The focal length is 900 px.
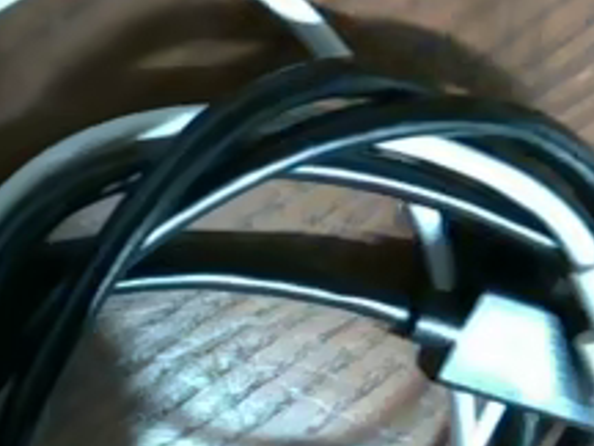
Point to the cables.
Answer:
[314,147]

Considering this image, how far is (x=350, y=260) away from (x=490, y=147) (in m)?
0.02

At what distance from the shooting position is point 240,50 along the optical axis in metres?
0.10

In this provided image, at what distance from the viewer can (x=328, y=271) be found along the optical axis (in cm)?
11.2

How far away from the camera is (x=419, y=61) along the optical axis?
0.378ft

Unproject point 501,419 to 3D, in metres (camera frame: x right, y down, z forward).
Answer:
(0.027, 0.027, 0.129)

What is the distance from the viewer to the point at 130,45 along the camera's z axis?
0.10 meters

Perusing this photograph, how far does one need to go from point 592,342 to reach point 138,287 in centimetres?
5.1

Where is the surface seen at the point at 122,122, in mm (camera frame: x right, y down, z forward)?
(-19, -11, 94)

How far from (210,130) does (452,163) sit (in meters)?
0.03

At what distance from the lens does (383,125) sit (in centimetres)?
9.7

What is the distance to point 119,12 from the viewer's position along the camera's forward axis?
0.10 metres

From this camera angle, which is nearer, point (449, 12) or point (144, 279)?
point (144, 279)

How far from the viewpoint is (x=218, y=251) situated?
0.10 m

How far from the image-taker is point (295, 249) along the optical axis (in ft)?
0.36
